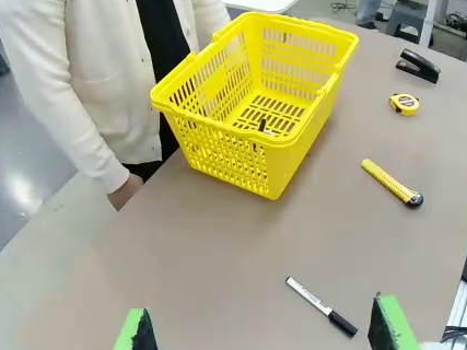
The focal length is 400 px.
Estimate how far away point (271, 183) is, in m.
0.647
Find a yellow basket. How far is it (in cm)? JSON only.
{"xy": [269, 70], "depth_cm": 86.0}
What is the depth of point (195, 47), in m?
0.854
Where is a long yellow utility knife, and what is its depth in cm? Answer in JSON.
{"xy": [413, 199], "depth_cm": 68.3}
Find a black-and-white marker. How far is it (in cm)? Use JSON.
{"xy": [333, 316], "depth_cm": 56.6}
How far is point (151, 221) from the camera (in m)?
0.695
